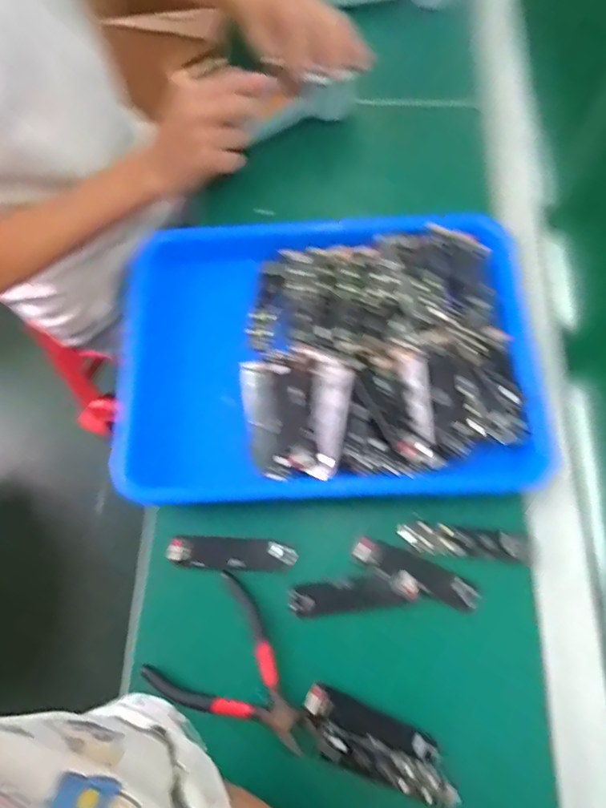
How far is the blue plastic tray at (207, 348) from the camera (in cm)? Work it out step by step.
Edge pixels: (118, 375), (538, 360)
True span across the line of sight ≈ 35.6 cm
Span in pixels = √((538 − 118)² + (375 − 360)²) = 420 px
Focal length ≈ 530 px
Distance from the camera = focal length × true span / span in pixels = 530 × 35.6 / 420 = 44.9 cm
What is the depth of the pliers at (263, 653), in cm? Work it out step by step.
Edge pixels: (223, 572), (301, 755)
True span across the line of sight ≈ 14.2 cm
Span in pixels = √((301 − 223)² + (755 − 572)²) = 199 px
Distance from the camera = focal length × true span / span in pixels = 530 × 14.2 / 199 = 37.8 cm
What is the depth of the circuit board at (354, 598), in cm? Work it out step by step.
Edge pixels: (288, 603), (417, 585)
True span across the line of sight ≈ 9.7 cm
Span in pixels = √((417 − 288)² + (603 − 585)²) = 130 px
Distance from the camera = focal length × true span / span in pixels = 530 × 9.7 / 130 = 39.5 cm
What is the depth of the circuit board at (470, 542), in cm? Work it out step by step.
Edge pixels: (396, 534), (528, 546)
True span across the line of sight ≈ 10.0 cm
Span in pixels = √((528 − 396)² + (546 − 534)²) = 133 px
Distance from the camera = focal length × true span / span in pixels = 530 × 10.0 / 133 = 39.8 cm
